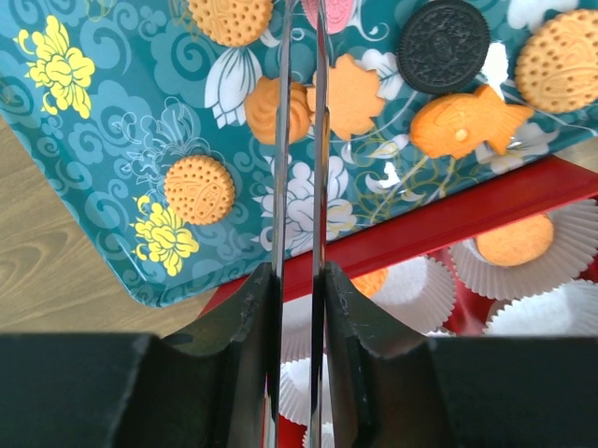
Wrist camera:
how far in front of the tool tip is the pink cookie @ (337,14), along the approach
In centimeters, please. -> about 13.2 cm
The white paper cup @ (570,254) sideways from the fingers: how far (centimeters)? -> right: 15.8 cm
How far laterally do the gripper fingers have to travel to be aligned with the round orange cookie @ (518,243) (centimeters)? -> right: 13.4 cm
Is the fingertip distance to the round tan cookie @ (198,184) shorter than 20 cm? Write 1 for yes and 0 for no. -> 1
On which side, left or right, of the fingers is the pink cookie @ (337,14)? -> right
